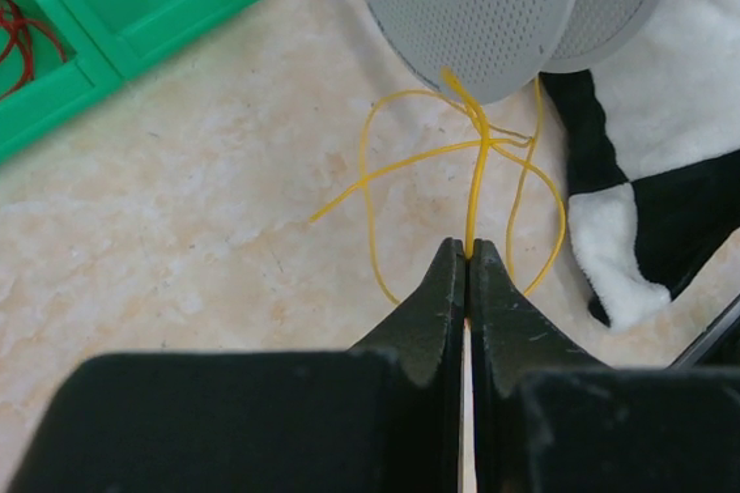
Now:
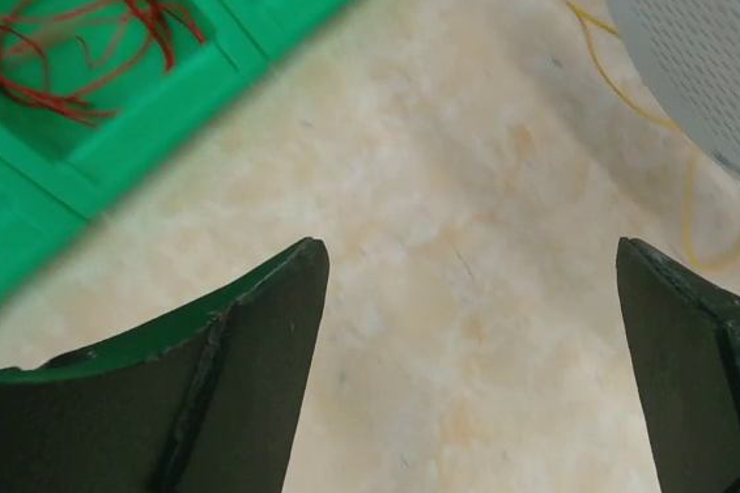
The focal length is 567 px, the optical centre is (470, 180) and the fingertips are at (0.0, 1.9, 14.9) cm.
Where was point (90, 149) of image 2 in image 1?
out of view
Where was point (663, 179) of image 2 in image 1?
[445, 207]
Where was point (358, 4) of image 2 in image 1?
[213, 38]
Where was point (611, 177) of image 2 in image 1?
[404, 201]
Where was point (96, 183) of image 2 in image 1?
out of view
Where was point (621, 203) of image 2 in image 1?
[409, 222]
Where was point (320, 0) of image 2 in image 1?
[176, 35]
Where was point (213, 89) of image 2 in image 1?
[70, 99]
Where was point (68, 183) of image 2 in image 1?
out of view
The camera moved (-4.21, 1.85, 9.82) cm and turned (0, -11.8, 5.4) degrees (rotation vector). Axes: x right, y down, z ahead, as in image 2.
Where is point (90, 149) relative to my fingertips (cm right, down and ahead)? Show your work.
Same point in image 1: out of view, so can't triangulate
Depth by eye ≈ 27.0 cm
Right of the camera ≈ -18.3 cm
Down from the camera ≈ -1.5 cm
Offset = (right, down, depth) − fingertips = (-18.3, -1.5, 27.0) − (0.0, 1.9, 14.9) = (-18.3, -3.4, 12.1) cm
Is that point where the fingertips would close? no
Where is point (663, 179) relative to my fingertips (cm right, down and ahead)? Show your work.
Same point in image 1: (445, 207)
Lens distortion: small
Corrected for the turn = (445, 207) rotated by (0, 11.8, -5.4) degrees = (565, 204)
Disparity in x = 565 − 663 = -98 px
Pixels from centre = 565 − 470 = 95 px
Depth = (focal length × move right − pixels from centre × move ahead) ÷ disparity = (567 × (-4.21) − 95 × 9.82) ÷ (-98) = (-2387.07 − 932.9) ÷ (-98) = -3319.97 ÷ (-98) = 33.9 cm
Right of the camera = (x − centre x) × depth ÷ focal length = (663 − 470) × 33.9 ÷ 567 = 11.5 cm
Down from the camera = (y − centre y) × depth ÷ focal length = (179 − 180) × 33.9 ÷ 567 = -0.1 cm
Offset = (right, down, depth) − fingertips = (11.5, -0.1, 33.9) − (0.0, 1.9, 14.9) = (11.5, -2.0, 19.0) cm
Is that point where the fingertips would close? no
